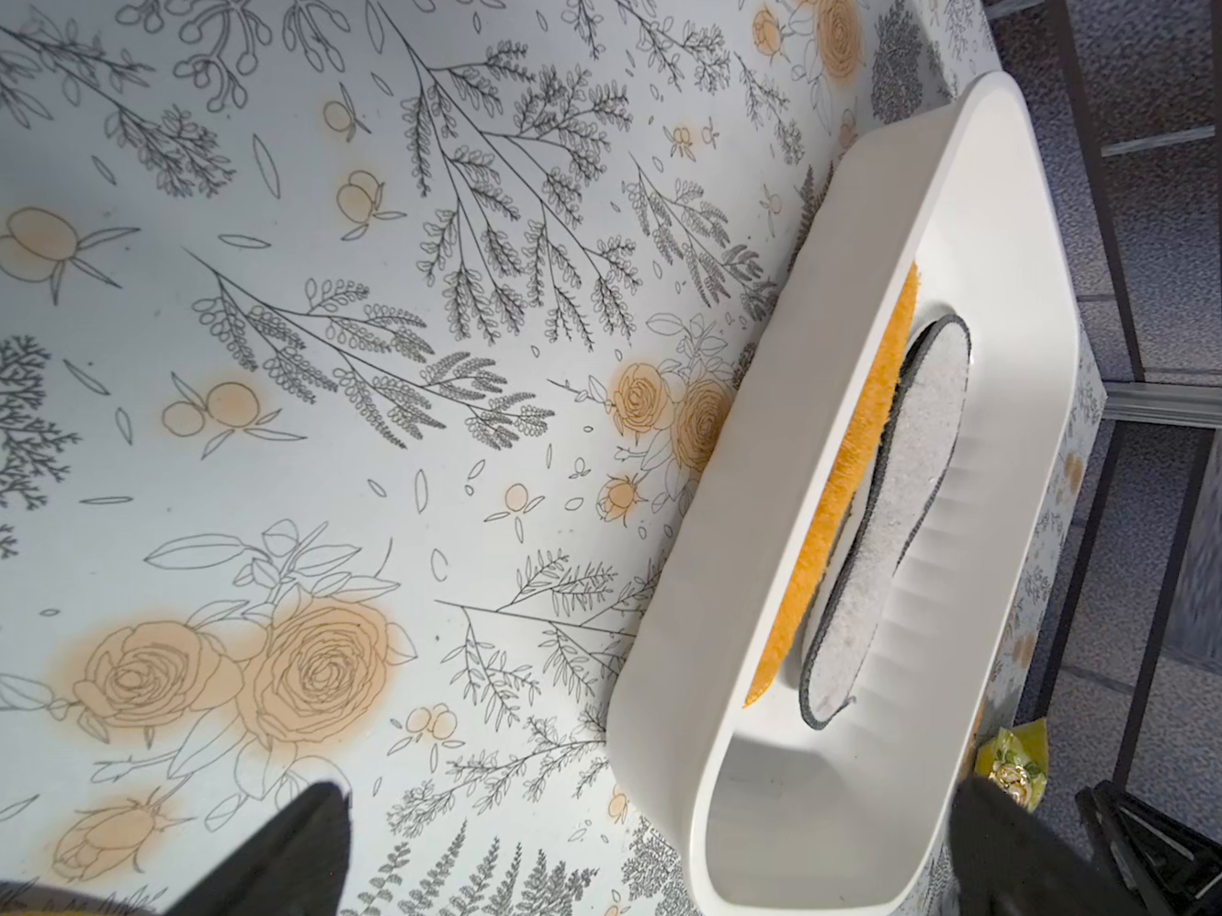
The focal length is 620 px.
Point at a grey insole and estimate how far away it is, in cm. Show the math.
Position in the image: (917, 446)
Edge pixels: (811, 726), (960, 320)
Size in the image = √((960 − 811)² + (726 − 320)²) = 432 px
Actual size ≈ 25.3 cm
Depth = focal length × actual size / size in the image = 620 × 25.3 / 432 = 36.3 cm
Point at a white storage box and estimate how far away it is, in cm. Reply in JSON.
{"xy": [800, 817], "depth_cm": 34.4}
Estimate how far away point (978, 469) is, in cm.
41.8
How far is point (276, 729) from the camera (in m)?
0.177
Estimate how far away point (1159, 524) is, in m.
0.729
